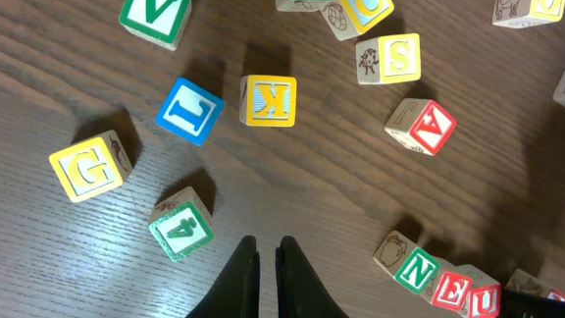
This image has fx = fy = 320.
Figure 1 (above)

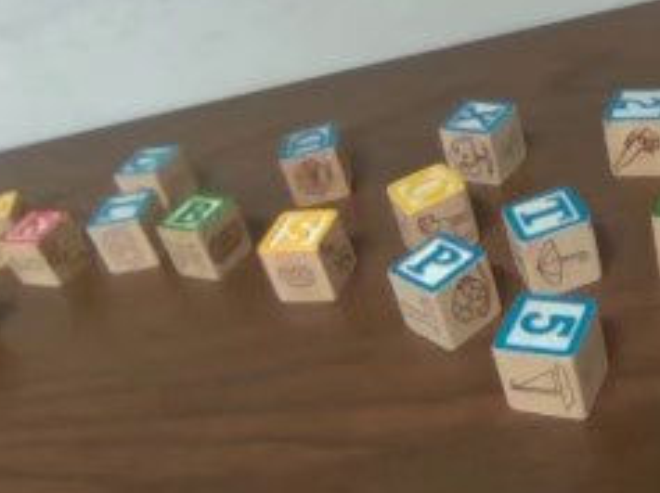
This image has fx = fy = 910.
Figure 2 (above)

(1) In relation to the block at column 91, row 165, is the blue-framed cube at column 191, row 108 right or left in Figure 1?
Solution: Right.
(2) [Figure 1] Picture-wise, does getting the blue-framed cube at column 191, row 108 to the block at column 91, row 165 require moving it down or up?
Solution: Down.
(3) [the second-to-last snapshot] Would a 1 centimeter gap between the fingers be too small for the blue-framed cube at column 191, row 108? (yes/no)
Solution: Yes.
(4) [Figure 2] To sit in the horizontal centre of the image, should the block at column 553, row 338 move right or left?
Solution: Left.
